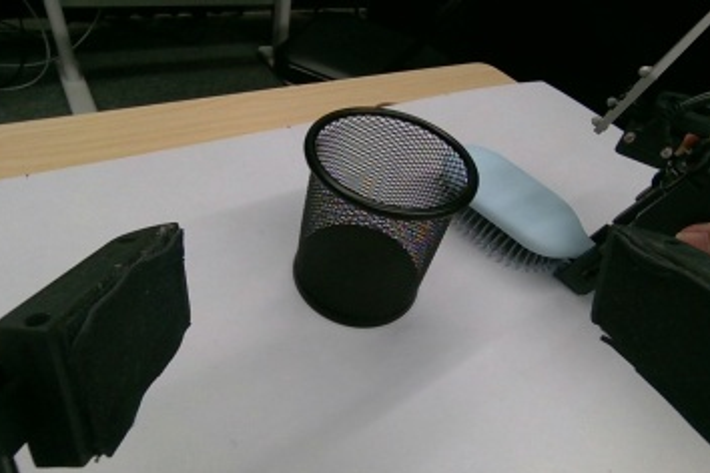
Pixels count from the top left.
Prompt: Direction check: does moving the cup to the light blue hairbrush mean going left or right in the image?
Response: right

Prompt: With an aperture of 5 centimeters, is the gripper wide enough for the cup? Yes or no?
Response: No.

